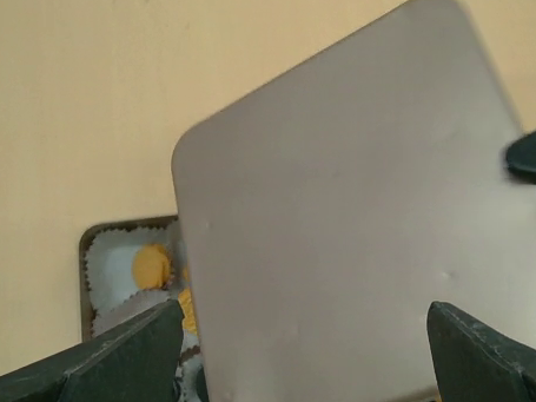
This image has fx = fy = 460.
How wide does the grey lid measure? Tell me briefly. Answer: From the image, the width of the grey lid is estimated at 14 cm.
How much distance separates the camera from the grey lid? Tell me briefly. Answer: Relative to the camera, the grey lid sits at a depth of 19 cm.
